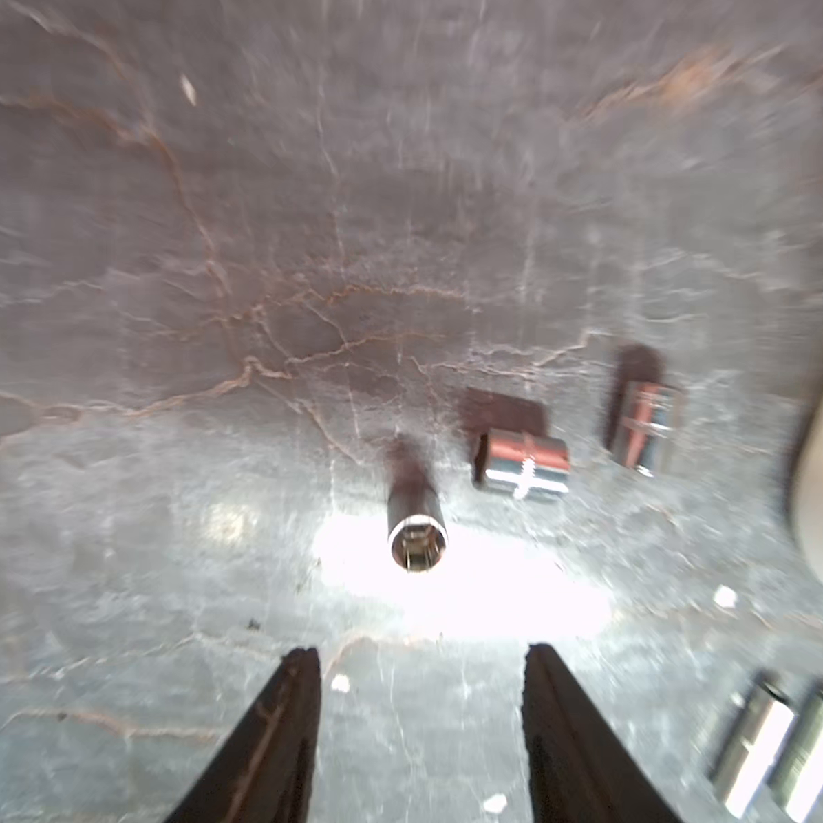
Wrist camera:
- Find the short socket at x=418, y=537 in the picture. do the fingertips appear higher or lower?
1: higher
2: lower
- 2: lower
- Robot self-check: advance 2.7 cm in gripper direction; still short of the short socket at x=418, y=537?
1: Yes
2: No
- 1: Yes
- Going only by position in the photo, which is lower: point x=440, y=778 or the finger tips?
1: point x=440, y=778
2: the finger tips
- 1: point x=440, y=778
